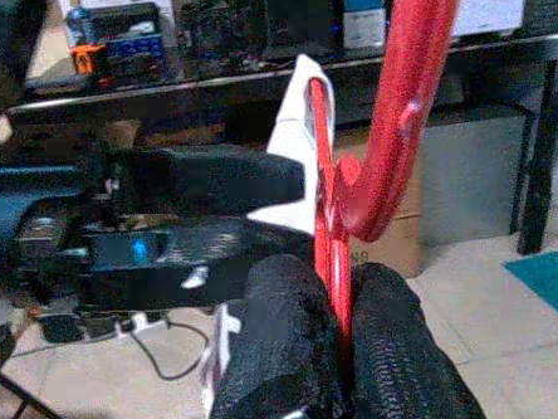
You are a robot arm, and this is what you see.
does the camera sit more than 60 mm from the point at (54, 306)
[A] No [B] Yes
[B]
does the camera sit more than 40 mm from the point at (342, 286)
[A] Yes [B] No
[A]
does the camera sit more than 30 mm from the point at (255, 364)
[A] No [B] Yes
[B]
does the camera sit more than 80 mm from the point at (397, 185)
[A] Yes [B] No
[B]
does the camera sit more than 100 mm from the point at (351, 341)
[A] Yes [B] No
[B]
